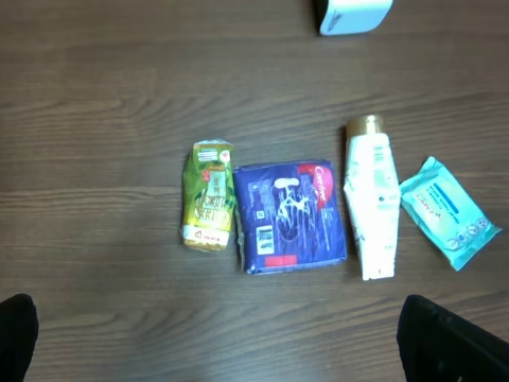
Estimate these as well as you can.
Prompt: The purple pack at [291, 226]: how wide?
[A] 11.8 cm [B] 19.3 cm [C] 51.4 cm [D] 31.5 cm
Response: A

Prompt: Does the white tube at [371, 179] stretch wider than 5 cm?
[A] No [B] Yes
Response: B

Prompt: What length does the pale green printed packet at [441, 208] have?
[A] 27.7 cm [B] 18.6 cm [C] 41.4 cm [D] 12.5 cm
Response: D

